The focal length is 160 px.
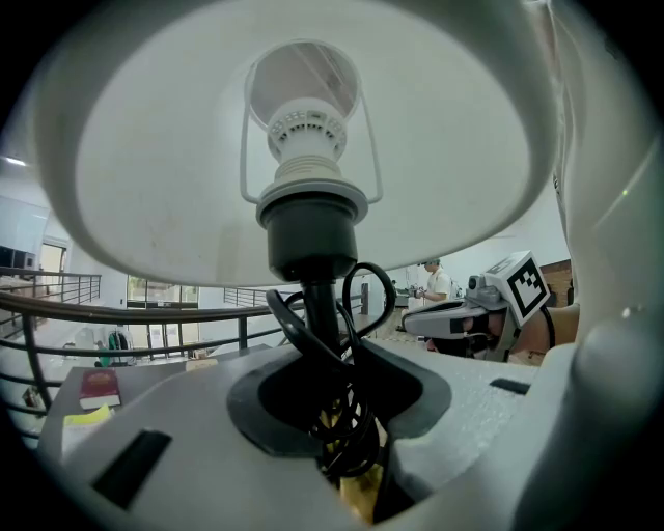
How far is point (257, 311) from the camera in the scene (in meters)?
1.201

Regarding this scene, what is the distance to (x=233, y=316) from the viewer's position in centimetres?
101.4

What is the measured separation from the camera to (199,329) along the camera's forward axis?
6.324 m
